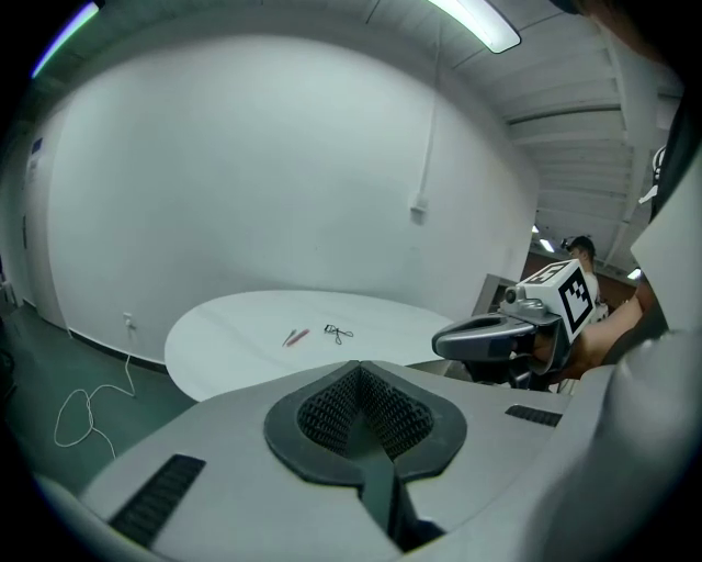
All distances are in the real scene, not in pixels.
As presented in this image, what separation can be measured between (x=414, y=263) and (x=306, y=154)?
2.828ft

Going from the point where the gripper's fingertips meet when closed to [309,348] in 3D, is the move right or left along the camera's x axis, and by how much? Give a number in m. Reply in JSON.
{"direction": "left", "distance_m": 0.140}

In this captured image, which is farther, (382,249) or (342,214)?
(382,249)

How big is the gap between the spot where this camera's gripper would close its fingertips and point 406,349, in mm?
501

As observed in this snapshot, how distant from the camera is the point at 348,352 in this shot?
47.4 cm

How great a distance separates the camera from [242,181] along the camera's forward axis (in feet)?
2.016

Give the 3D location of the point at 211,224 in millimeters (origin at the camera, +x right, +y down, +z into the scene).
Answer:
(-685, -265, 622)

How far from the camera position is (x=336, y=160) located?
0.709 meters

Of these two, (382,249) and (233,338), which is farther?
(382,249)

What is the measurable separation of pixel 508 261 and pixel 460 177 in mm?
1163

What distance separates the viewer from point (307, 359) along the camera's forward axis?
0.409m

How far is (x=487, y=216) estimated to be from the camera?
111.3 cm

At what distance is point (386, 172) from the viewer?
797mm

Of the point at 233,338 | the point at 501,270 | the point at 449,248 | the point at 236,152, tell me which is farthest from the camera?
the point at 501,270

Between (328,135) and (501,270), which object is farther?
(501,270)

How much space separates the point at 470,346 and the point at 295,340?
18.01 inches

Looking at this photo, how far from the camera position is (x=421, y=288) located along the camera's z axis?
3.614ft

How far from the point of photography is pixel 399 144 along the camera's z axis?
2.493ft

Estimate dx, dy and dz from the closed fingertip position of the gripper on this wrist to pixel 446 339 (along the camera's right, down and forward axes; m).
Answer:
(0.083, 0.006, 0.038)

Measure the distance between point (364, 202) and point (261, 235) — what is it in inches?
21.34

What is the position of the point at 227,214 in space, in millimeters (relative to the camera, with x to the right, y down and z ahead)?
(-599, -308, 637)

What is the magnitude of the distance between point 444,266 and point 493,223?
0.676 m

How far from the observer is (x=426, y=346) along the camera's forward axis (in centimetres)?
57.8

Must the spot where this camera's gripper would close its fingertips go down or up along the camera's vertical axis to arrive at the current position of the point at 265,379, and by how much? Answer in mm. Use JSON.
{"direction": "down", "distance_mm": 169}

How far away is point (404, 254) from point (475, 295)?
95.7 centimetres

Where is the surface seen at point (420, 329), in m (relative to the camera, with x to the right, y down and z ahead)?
(0.292, 0.223, 0.697)

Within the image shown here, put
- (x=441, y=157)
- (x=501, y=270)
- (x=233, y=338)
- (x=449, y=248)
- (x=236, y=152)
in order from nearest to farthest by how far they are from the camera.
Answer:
(x=233, y=338), (x=236, y=152), (x=441, y=157), (x=449, y=248), (x=501, y=270)
